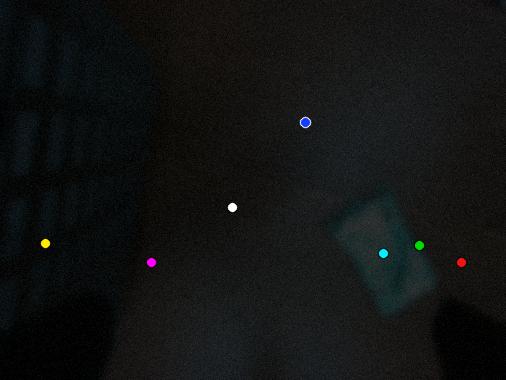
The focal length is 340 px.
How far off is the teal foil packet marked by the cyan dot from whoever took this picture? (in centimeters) 35.2 cm.
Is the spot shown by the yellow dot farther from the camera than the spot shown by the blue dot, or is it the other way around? The spot shown by the blue dot.
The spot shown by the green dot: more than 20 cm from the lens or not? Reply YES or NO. YES.
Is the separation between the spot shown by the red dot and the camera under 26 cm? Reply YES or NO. NO.
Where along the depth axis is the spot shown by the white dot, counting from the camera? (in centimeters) 38.1 cm.
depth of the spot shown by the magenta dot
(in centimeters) 39.6 cm.
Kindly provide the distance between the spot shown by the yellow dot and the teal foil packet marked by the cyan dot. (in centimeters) 30.1 cm.
